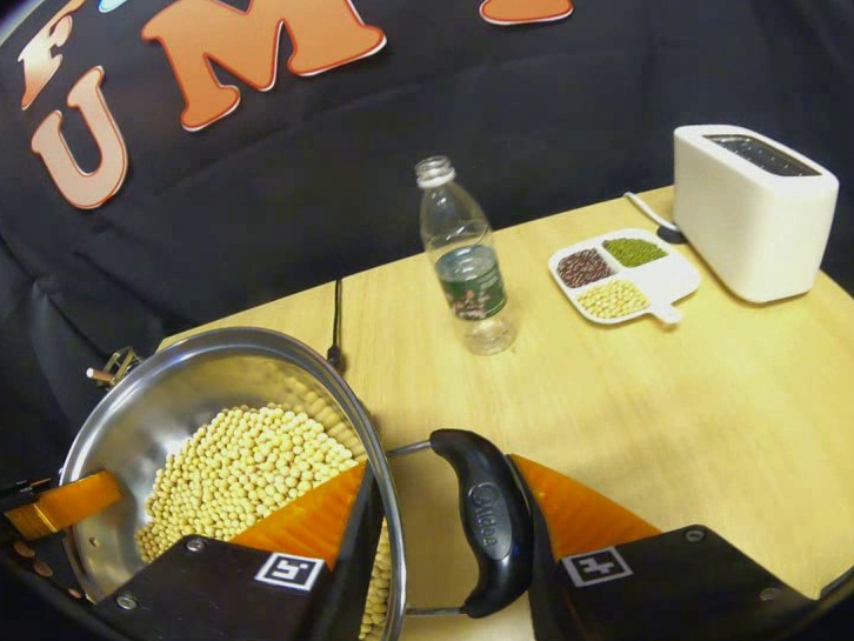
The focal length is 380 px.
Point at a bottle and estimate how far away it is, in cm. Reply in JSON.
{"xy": [453, 221], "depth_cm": 28.9}
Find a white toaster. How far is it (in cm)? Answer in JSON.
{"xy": [735, 192], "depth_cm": 25.7}
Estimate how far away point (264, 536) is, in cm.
7.9
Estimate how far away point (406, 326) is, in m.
0.454
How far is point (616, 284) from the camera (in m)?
0.382
